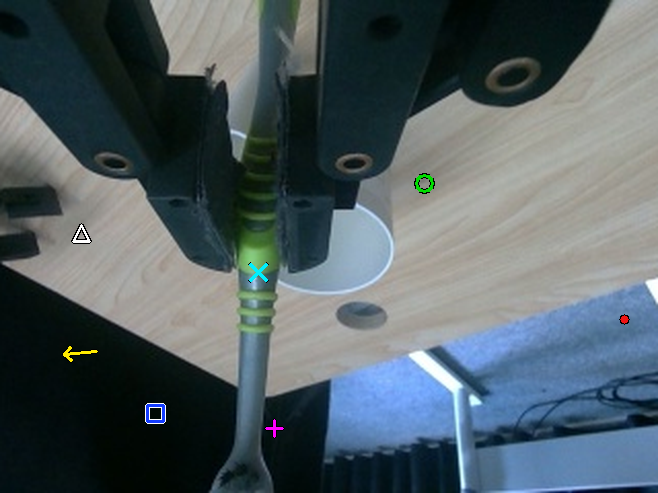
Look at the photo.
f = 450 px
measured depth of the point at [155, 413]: 1263mm
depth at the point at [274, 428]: 1346mm
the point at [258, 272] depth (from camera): 105mm
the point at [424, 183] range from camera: 319mm
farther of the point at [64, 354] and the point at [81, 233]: the point at [64, 354]
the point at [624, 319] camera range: 1428mm
